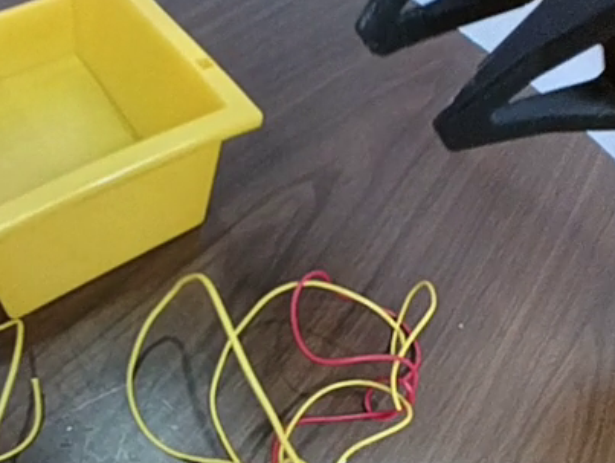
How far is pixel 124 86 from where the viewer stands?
0.248m

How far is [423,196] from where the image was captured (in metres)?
0.298

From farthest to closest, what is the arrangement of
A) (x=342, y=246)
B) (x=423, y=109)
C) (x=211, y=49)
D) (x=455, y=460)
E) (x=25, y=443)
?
(x=423, y=109), (x=211, y=49), (x=342, y=246), (x=455, y=460), (x=25, y=443)

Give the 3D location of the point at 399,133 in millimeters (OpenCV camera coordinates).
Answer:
(59, -62, 322)

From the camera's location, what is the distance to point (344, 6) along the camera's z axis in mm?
391

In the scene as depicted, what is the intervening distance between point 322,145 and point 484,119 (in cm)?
16.7

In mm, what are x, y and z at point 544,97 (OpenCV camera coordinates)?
(71, -41, 140)

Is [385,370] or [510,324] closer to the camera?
[385,370]

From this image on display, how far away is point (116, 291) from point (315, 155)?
0.135 meters

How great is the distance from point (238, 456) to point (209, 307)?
66 mm

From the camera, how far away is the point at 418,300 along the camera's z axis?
258mm

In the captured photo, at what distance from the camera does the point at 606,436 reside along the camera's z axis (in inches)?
9.83

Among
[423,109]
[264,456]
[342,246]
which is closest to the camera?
[264,456]

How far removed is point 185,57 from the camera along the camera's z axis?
19.1cm

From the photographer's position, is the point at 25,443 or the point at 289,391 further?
the point at 289,391

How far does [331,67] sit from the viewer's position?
1.114ft

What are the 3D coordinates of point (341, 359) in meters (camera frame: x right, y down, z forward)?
(0.016, 0.058, 0.227)

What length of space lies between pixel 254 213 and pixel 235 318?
0.058 meters

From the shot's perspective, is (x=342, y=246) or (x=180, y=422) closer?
(x=180, y=422)

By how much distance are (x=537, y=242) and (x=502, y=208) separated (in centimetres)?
3.1

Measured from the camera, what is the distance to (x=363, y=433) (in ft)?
0.696

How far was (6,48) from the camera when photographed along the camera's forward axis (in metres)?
0.243

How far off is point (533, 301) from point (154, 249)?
8.39 inches
